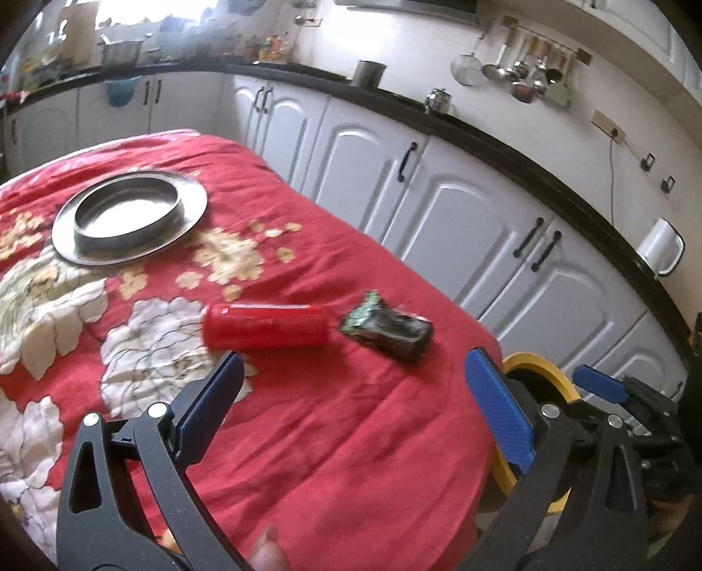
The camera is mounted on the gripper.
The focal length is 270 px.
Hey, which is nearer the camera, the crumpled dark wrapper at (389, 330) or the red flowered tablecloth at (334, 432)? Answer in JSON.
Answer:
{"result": "red flowered tablecloth"}
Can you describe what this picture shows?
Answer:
A kitchen with a cloth-covered table holding a metal plate, a cylinder and a crumpled wrapper, with cabinets and hanging utensils behind and gripper jaws in the foreground.
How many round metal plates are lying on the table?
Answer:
One plate
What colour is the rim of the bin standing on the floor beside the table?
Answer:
The rim of the bin is yellow.
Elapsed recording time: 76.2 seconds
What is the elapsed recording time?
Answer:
The elapsed recording time is 76.2 seconds.
